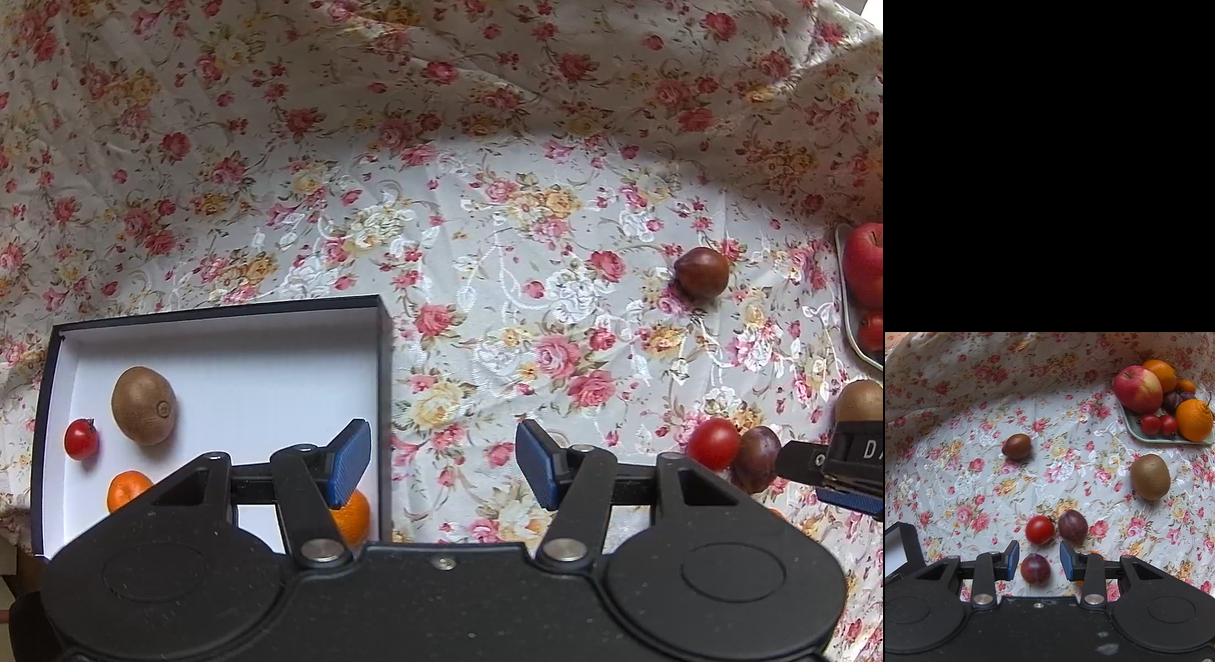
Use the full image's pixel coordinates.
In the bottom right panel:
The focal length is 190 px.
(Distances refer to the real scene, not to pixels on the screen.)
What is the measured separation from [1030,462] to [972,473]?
3.42 inches

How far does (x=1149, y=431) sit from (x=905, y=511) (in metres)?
0.408

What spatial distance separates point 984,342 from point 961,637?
1.018 ft

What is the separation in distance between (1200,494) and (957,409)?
424 mm

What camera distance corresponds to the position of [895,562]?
23.2 centimetres

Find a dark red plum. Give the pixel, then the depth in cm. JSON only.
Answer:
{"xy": [1035, 569], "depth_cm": 19.1}

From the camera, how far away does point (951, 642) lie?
0.113 feet

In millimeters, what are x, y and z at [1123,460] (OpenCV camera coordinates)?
(99, -50, 240)

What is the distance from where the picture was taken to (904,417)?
0.241 m

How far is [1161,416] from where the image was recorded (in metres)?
0.233

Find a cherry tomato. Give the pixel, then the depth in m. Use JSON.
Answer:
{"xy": [1039, 530], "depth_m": 0.205}

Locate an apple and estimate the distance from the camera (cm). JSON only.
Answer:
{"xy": [1137, 389], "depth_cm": 19.8}

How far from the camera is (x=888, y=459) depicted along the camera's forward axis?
0.900 ft

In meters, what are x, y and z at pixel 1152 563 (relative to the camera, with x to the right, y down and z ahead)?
(0.131, 0.083, 0.204)

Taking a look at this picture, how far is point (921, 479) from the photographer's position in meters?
0.267

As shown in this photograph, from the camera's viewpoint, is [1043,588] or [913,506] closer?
[1043,588]

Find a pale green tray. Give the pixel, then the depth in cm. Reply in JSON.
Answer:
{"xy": [1171, 439], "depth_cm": 23.1}

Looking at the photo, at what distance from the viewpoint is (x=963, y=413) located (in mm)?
286

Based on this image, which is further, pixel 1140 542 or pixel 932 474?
pixel 932 474

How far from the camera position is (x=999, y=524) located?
0.773 feet

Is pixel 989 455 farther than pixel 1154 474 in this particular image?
Yes

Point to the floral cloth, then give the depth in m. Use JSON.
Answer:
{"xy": [958, 484], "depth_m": 0.256}

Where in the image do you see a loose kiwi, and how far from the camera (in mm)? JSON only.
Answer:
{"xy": [1150, 476], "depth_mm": 193}
